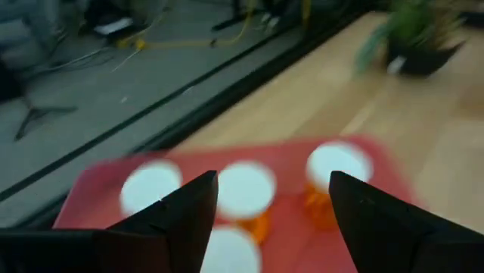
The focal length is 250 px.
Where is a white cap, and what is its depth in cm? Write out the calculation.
Pixel: (153, 181)
Opposite edges: (120, 199), (177, 167)
Size in pixels = √((177 − 120)² + (199 − 167)²) = 65 px
True size ≈ 4.7 cm
Depth = focal length × true size ÷ size in pixels = 250 × 4.7 ÷ 65 = 18.1 cm
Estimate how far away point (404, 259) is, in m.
0.061
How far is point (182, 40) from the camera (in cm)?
245.0
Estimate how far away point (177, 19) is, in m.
2.866
